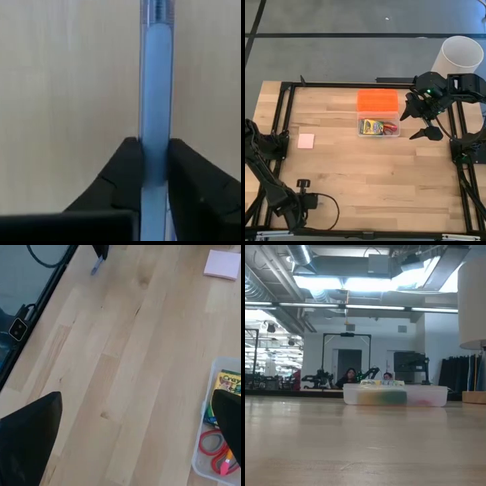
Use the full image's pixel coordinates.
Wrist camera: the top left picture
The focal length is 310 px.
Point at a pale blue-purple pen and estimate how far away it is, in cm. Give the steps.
Pixel: (154, 62)
Opposite edges: (140, 108), (170, 108)
Size in the image = 170 − 140 = 30 px
True size ≈ 1.0 cm
Depth = focal length × true size / size in the image = 310 × 1.0 / 30 = 10.3 cm
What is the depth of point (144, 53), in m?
0.101
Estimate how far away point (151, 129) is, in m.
0.103
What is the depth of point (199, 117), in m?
0.132
